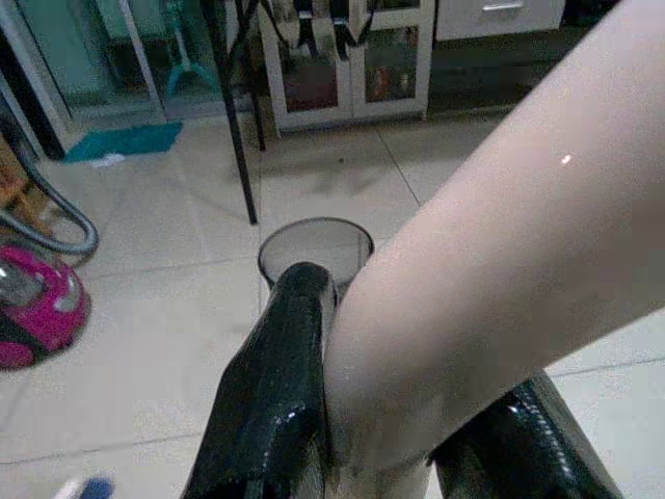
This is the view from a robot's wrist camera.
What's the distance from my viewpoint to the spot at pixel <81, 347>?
99.9 cm

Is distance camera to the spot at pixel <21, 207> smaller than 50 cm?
no

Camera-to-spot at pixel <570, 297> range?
6.8 cm

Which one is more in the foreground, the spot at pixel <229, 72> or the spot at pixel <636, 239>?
the spot at pixel <636, 239>

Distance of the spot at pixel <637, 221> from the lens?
6.1 cm

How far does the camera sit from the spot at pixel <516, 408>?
6.1 cm

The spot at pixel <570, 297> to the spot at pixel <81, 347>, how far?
114.9 cm

